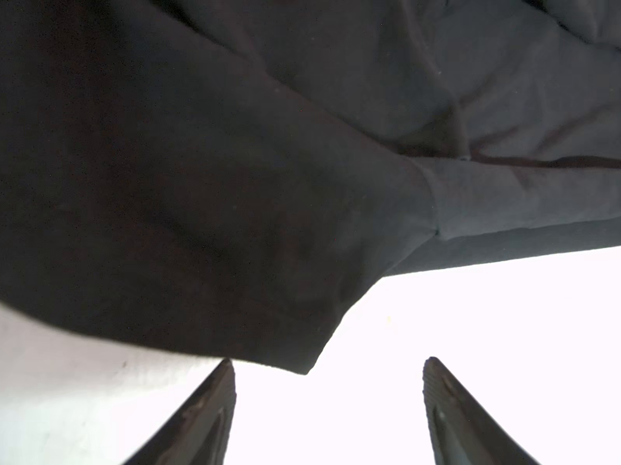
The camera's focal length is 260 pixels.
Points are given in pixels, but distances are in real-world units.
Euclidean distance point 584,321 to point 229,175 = 264 mm
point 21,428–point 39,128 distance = 109 mm
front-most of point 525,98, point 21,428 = Point 21,428
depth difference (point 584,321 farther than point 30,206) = 79 mm
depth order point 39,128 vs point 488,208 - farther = Point 488,208
